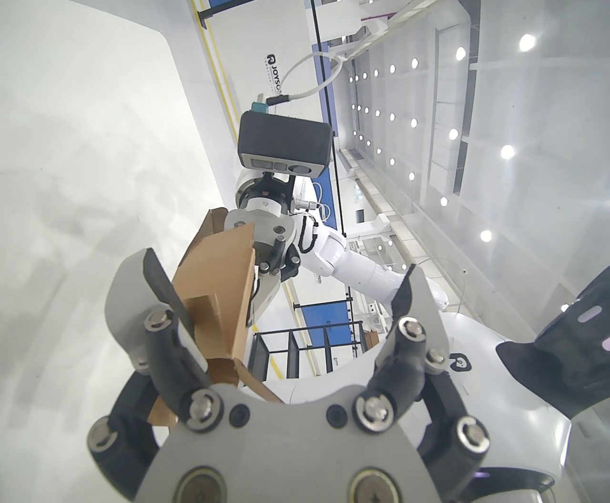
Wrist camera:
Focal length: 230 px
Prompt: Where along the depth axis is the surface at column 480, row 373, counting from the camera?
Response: I'd say 12.9 inches.

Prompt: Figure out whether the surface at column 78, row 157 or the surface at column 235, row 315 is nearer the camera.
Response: Should be the surface at column 235, row 315.

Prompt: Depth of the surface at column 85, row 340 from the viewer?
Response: Estimated at 9.8 inches.

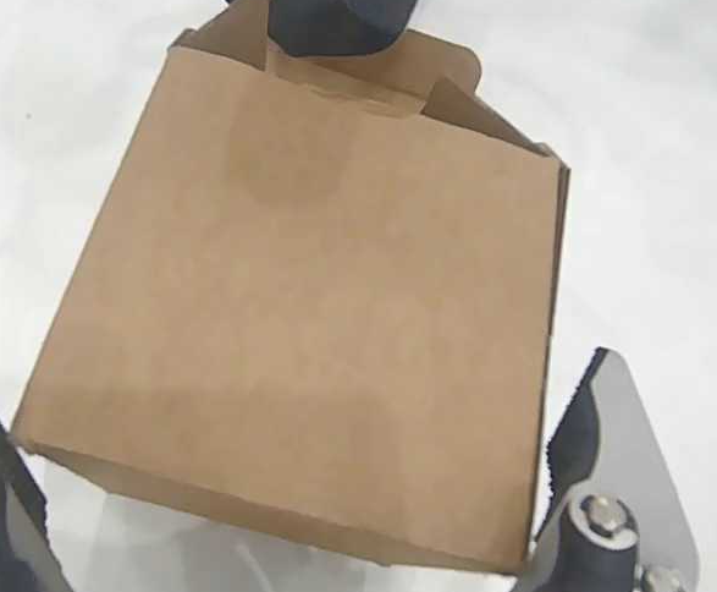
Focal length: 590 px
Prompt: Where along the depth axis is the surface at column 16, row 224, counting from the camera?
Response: I'd say 6.9 inches.

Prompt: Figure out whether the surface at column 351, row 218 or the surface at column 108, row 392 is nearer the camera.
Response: Should be the surface at column 108, row 392.

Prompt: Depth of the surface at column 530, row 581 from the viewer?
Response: Estimated at 3.2 inches.

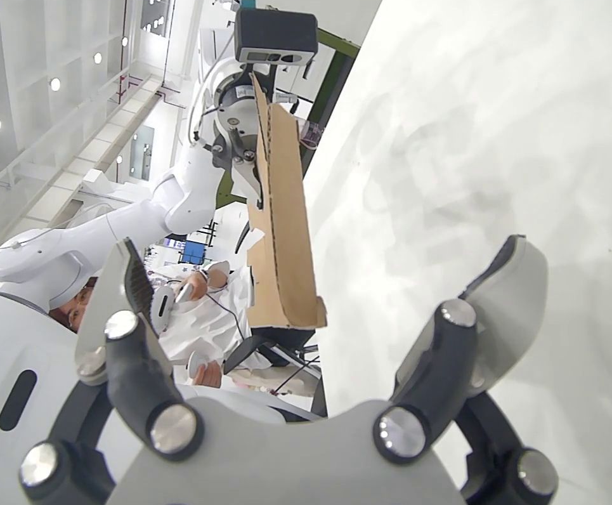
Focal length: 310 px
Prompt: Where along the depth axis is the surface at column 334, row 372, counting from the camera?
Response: I'd say 18.8 inches.

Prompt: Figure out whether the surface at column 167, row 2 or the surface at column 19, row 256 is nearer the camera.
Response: Should be the surface at column 19, row 256.

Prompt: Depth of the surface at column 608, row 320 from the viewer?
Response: Estimated at 6.6 inches.

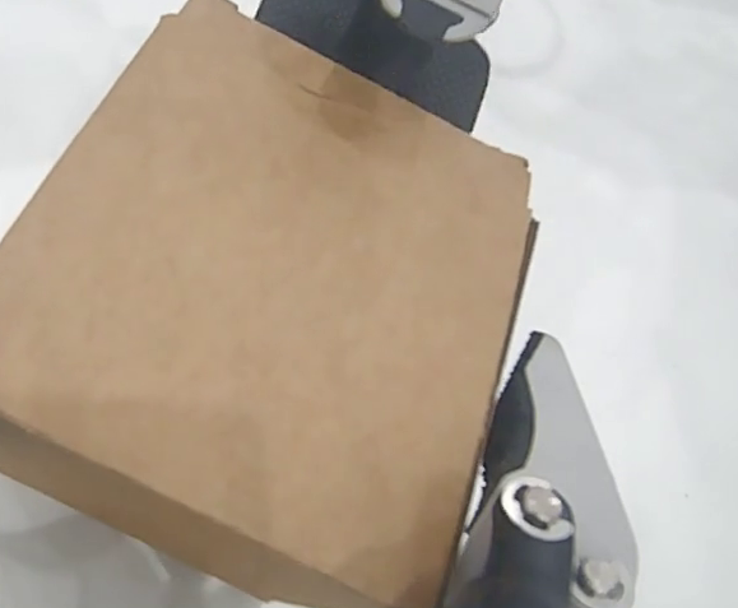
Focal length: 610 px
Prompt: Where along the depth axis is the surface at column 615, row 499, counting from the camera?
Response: I'd say 3.8 inches.

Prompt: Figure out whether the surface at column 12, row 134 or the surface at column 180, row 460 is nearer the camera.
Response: Should be the surface at column 180, row 460.

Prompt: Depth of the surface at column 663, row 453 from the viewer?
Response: Estimated at 9.2 inches.

